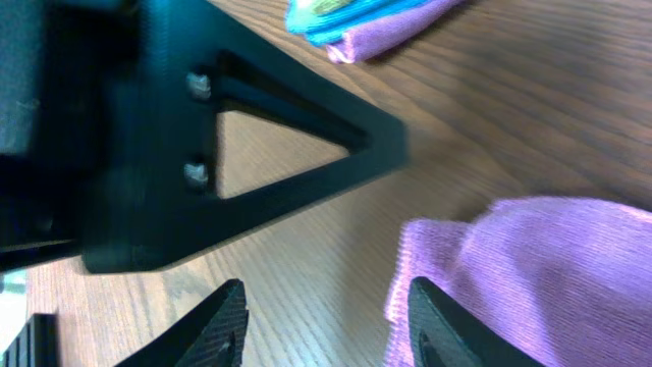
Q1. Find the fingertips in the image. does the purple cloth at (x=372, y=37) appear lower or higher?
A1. higher

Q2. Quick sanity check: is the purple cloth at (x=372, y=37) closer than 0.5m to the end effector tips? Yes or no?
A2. yes

